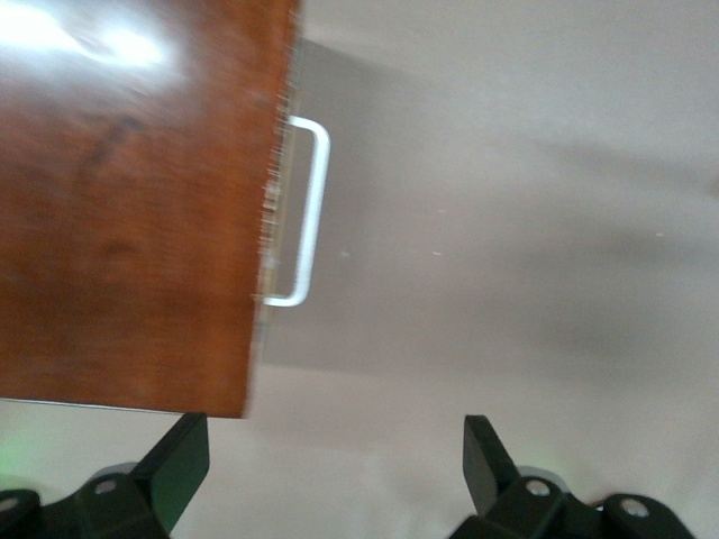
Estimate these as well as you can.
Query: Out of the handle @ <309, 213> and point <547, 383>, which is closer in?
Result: the handle @ <309, 213>
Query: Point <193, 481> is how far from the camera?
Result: ~0.139 m
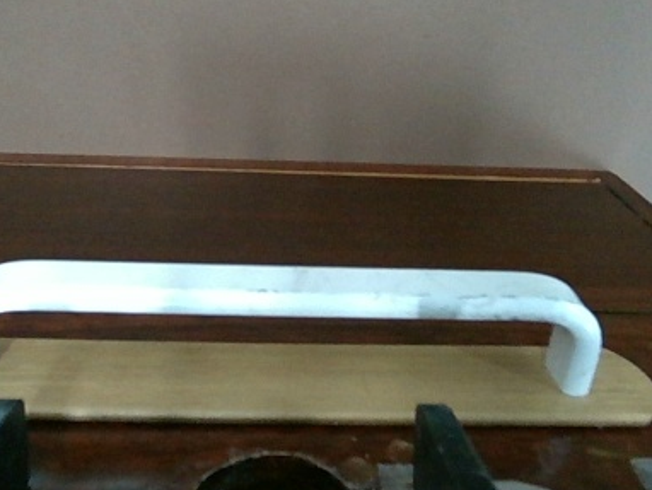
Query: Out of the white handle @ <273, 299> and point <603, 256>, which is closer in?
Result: the white handle @ <273, 299>
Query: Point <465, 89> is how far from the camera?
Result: ~0.306 m
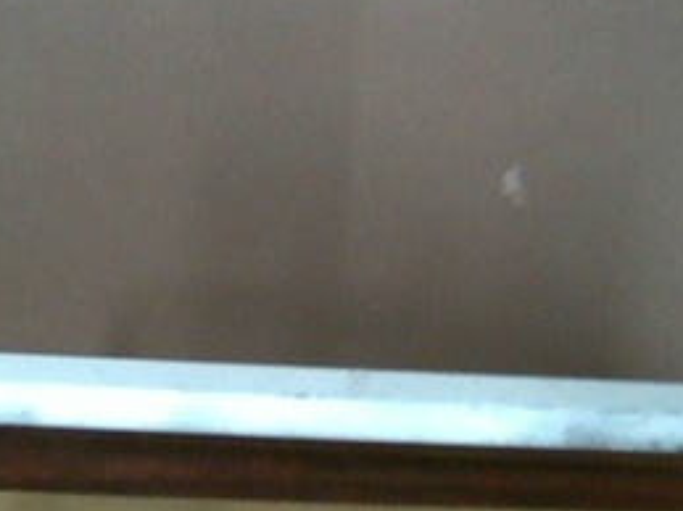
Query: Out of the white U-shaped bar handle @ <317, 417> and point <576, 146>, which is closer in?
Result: the white U-shaped bar handle @ <317, 417>
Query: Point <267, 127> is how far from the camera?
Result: ~0.308 m
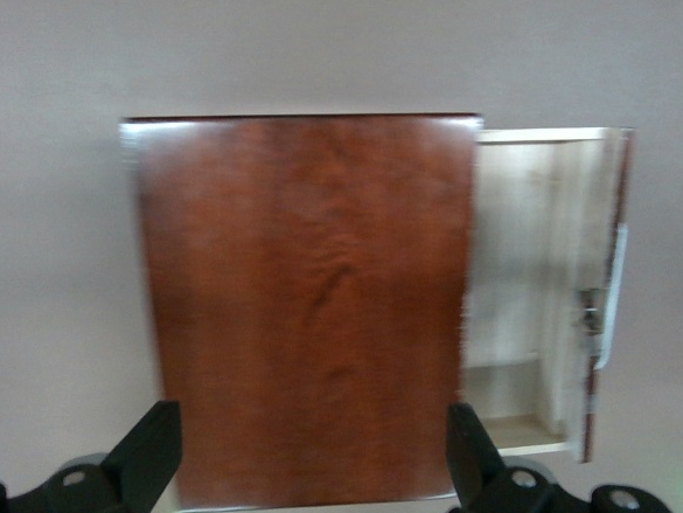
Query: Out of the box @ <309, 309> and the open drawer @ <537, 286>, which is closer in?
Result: the box
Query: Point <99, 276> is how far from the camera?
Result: ~0.565 m
